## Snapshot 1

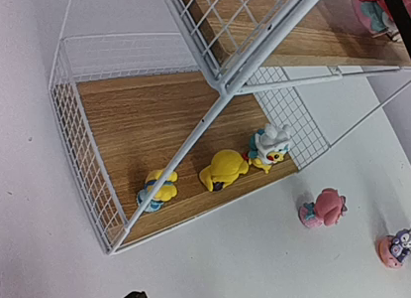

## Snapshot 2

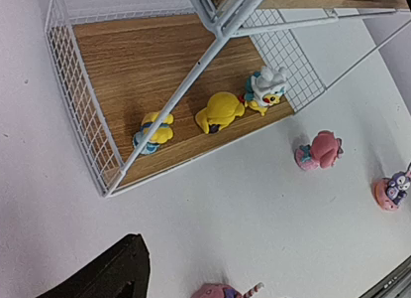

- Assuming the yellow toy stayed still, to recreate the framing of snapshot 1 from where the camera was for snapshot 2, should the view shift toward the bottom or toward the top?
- toward the top
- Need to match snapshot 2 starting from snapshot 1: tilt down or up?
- down
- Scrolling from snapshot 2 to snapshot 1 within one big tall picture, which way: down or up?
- up
